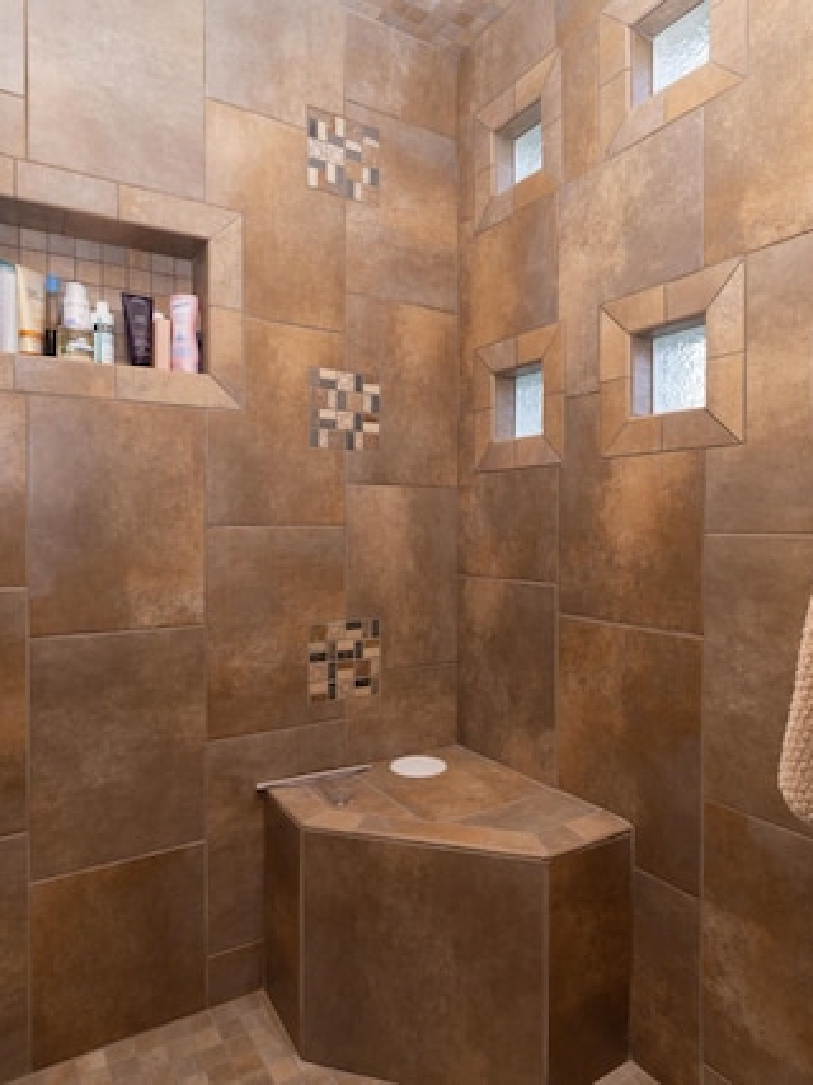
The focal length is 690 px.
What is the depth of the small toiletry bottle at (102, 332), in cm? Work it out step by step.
Endpoints: (103, 299), (105, 364)
True span ≈ 14.6 cm
Span in the image = √((105 − 103)² + (364 − 299)²) = 65 px
Depth = focal length × true span ÷ span in the image = 690 × 14.6 ÷ 65 = 155.0 cm
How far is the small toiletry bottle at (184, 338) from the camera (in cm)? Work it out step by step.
Endpoints: (184, 293), (184, 373)
True span ≈ 18.6 cm
Span in the image = 373 − 293 = 80 px
Depth = focal length × true span ÷ span in the image = 690 × 18.6 ÷ 80 = 160.4 cm
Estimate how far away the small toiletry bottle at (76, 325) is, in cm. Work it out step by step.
Endpoints: (76, 281), (76, 359)
True span ≈ 17.3 cm
Span in the image = 359 − 281 = 78 px
Depth = focal length × true span ÷ span in the image = 690 × 17.3 ÷ 78 = 153.0 cm
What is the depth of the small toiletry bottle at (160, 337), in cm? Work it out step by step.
Endpoints: (162, 311), (162, 370)
True span ≈ 13.8 cm
Span in the image = 370 − 311 = 59 px
Depth = focal length × true span ÷ span in the image = 690 × 13.8 ÷ 59 = 161.4 cm
